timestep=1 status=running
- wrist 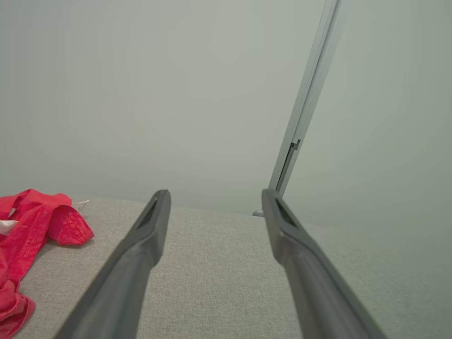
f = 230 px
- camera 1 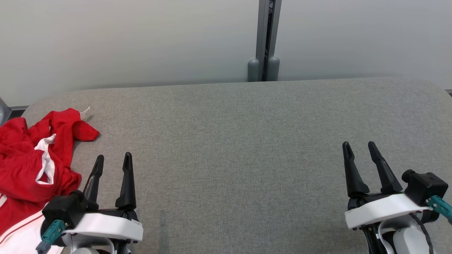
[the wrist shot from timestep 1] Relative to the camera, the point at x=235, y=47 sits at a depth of 61.7 centimeters.
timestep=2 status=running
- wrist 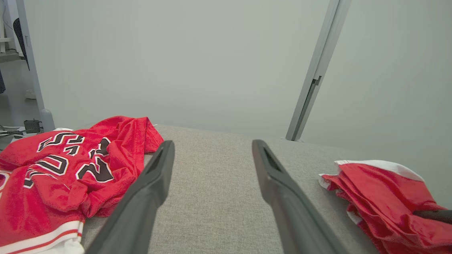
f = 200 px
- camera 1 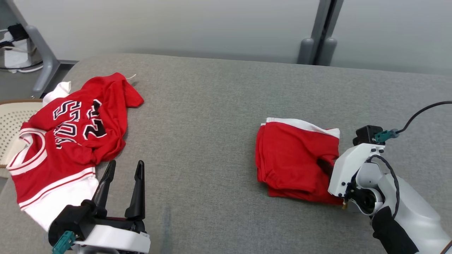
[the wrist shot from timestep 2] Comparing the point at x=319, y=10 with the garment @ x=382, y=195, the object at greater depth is the point at x=319, y=10.
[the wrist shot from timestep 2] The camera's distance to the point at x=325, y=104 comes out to 76.5 centimeters.
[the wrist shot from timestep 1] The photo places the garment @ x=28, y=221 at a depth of 26.1 centimeters.
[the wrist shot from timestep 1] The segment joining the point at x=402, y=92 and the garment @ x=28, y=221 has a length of 94.7 centimeters.
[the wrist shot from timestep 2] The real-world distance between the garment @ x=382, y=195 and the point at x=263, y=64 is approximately 54.1 centimeters.
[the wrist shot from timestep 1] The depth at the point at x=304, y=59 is 65.2 centimeters.
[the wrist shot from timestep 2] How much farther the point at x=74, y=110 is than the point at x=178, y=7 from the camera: 11.7 centimeters.
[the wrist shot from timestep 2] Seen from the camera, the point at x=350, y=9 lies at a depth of 63.2 centimeters.
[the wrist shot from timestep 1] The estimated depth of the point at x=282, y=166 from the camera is 76.1 centimeters.
